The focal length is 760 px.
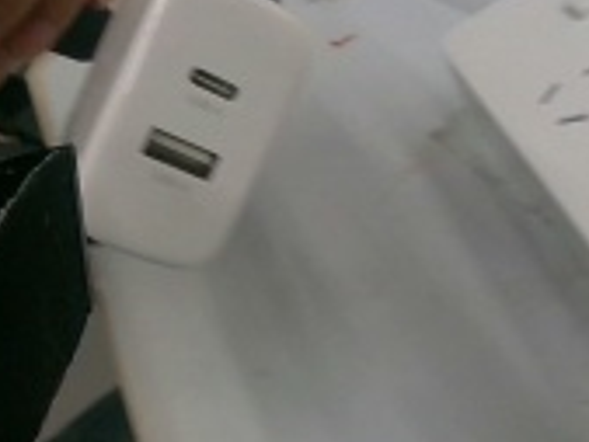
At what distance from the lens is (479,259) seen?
0.226 metres

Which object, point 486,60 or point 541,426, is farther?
point 486,60

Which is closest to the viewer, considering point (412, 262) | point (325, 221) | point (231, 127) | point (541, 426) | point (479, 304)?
point (231, 127)

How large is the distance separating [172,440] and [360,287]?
0.078m

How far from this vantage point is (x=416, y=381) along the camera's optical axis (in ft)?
0.690

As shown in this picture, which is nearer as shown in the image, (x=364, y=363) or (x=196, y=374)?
(x=364, y=363)

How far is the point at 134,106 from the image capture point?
13.2 centimetres

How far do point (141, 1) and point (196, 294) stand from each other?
16.0 centimetres

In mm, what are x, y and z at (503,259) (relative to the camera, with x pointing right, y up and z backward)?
(61, -11, -221)

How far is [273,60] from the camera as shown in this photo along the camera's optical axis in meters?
0.134

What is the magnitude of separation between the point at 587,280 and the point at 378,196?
0.276 ft

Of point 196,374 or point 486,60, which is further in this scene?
point 196,374

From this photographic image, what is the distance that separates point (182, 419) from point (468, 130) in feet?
0.452

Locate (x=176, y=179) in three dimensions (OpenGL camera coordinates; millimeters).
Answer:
(-21, 8, -137)

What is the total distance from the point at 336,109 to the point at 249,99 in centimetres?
18.2

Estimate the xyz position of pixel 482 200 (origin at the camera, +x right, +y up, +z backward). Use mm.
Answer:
(60, 7, -240)

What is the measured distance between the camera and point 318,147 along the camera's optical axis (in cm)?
30.2

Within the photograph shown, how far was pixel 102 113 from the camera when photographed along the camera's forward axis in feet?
0.437

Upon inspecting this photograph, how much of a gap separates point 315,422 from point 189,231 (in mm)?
100

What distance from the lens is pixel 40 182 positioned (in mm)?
97

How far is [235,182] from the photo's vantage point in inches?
5.42

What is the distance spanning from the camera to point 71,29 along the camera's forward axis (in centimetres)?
25.2

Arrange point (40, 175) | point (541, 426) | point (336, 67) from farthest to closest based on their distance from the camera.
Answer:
point (336, 67) → point (541, 426) → point (40, 175)
